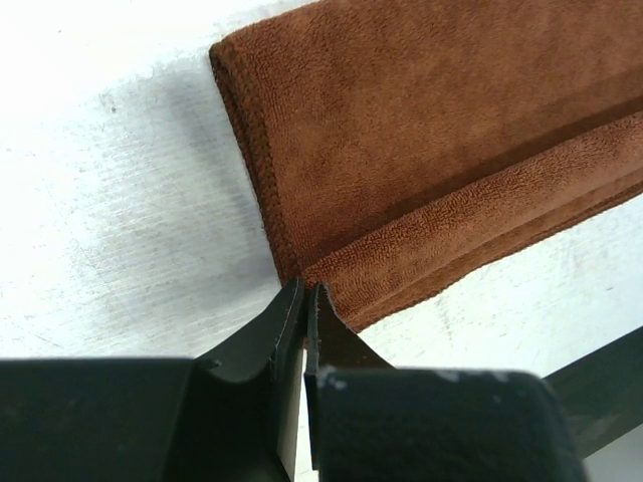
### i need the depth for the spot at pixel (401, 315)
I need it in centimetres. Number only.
22

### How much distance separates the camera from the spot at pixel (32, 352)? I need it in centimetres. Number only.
16

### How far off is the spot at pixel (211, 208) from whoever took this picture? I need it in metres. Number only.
0.16

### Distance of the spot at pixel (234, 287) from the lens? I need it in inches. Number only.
7

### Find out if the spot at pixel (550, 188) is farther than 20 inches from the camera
No

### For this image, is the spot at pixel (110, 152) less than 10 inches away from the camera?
Yes

